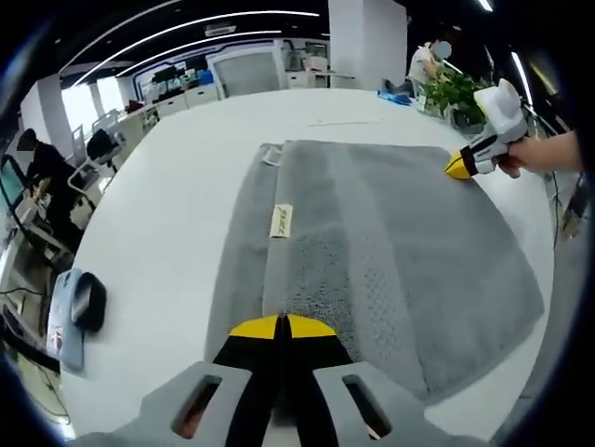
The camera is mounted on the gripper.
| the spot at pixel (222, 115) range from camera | 20 inches |
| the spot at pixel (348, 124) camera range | 15 inches |
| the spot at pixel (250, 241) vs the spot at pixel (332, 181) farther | the spot at pixel (332, 181) |
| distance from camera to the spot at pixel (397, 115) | 20 inches |
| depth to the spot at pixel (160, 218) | 8 inches |
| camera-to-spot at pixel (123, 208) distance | 9 inches |
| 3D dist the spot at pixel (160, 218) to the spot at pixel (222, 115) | 18 inches |
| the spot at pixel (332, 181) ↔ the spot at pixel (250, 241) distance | 4 inches |
